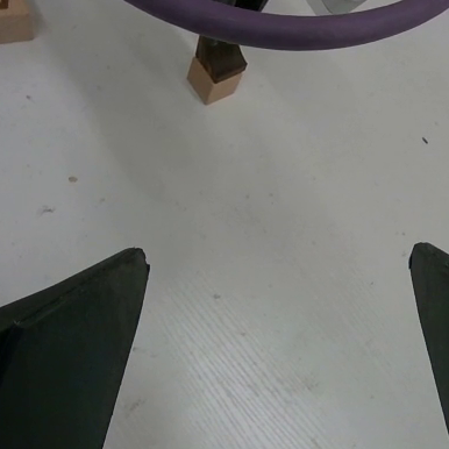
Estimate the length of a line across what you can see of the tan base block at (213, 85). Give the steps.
Physical span ≈ 3.9 cm
Opposite edges: (187, 76), (234, 92)
Span in the image = √((234 − 187)² + (92 − 76)²) = 50 px
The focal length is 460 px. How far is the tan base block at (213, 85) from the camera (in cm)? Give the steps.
Distance = focal length × physical span ÷ span in the image = 460 × 3.9 ÷ 50 = 35.9 cm
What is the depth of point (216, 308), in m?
0.32
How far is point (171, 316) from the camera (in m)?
0.31
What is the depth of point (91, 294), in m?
0.11
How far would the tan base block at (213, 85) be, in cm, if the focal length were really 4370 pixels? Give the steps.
Distance = focal length × physical span ÷ span in the image = 4370 × 3.9 ÷ 50 = 340.9 cm
